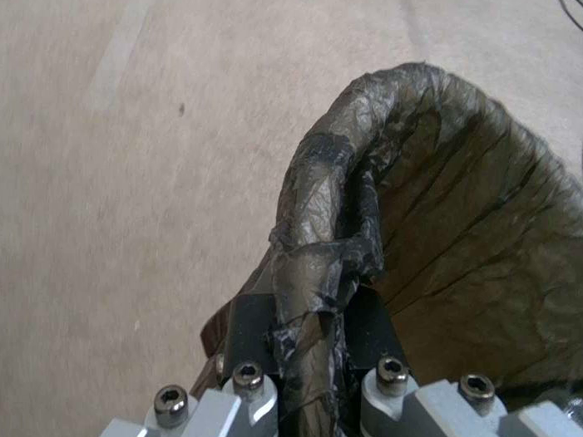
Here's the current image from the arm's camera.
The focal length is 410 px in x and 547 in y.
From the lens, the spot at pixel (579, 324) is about 19.5 cm away.
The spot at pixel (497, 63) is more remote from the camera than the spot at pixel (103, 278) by 74.7 cm.
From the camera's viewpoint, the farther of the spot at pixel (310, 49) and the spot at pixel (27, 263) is the spot at pixel (310, 49).
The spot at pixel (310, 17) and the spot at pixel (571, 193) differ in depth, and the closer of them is the spot at pixel (571, 193).
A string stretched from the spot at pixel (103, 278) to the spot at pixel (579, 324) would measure 49.7 cm.
